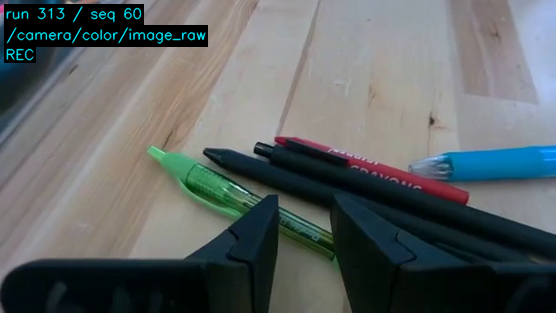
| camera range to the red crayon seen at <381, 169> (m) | 0.120 |
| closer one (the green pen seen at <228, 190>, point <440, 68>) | green pen seen at <228, 190> |
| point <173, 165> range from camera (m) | 0.123 |
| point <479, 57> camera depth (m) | 0.166 |
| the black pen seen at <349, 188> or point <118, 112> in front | black pen seen at <349, 188> |
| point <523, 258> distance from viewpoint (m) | 0.103 |
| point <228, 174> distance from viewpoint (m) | 0.128 |
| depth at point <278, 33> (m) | 0.182 |
